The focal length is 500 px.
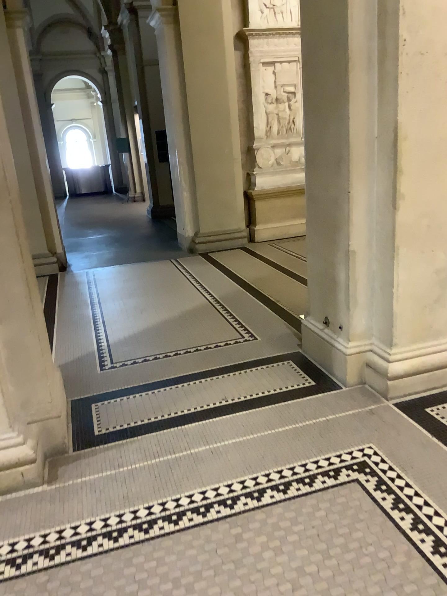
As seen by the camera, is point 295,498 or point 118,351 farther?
point 118,351

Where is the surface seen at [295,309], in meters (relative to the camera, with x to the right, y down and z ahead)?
(0.67, 0.17, 4.51)

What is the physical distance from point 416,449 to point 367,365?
65 cm

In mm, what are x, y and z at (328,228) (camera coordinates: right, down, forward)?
(630, -377, 2949)

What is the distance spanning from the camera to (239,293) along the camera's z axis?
16.2 ft

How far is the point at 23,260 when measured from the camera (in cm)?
238

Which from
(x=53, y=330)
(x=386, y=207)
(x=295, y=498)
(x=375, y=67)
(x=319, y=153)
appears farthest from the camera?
(x=53, y=330)

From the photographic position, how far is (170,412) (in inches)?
115

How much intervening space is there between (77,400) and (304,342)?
5.21ft

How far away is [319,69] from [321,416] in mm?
1945

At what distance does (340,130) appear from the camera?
2.67 metres

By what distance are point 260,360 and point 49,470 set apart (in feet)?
5.21

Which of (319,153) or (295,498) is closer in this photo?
(295,498)

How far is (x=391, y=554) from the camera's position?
71.9 inches

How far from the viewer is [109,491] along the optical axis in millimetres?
2281

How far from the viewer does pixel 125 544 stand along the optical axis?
6.47 feet

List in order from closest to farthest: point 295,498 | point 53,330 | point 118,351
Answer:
point 295,498, point 118,351, point 53,330

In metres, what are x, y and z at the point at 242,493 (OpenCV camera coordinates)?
(0.09, 0.89, 2.19)

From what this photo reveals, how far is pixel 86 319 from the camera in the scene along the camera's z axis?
15.1ft

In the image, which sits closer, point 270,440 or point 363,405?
point 270,440

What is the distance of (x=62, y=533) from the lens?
2.05 m

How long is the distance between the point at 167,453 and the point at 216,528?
0.59 m

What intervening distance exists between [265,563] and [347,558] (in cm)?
30
